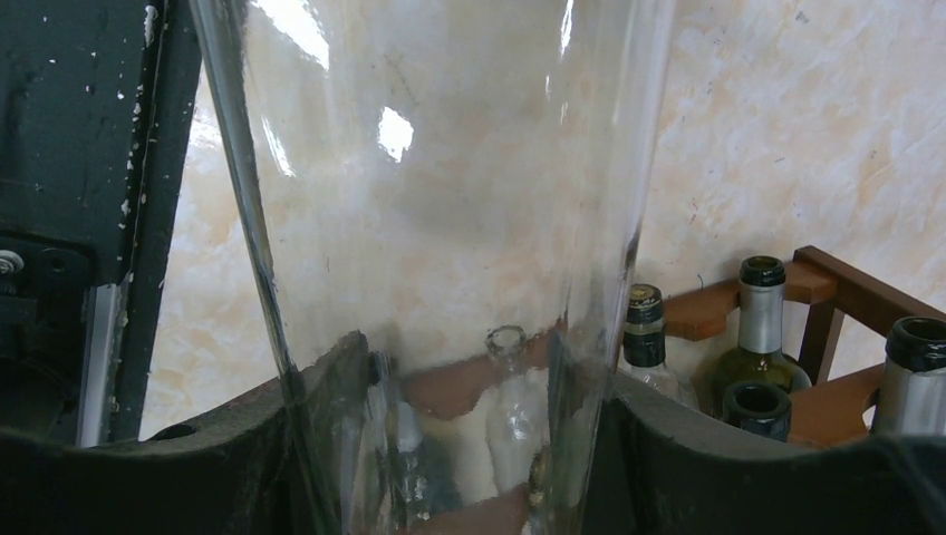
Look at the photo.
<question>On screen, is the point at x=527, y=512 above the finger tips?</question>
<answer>No.</answer>
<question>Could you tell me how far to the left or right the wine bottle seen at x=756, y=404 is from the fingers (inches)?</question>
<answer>5.8 inches right.</answer>
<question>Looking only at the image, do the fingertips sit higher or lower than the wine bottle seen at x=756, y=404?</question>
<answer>Higher.</answer>
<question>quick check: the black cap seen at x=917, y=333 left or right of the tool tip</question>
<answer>Right.</answer>
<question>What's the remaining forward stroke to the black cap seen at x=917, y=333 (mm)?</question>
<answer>51 millimeters.</answer>
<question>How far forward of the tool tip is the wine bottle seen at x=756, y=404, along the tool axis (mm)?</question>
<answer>23 millimeters.</answer>
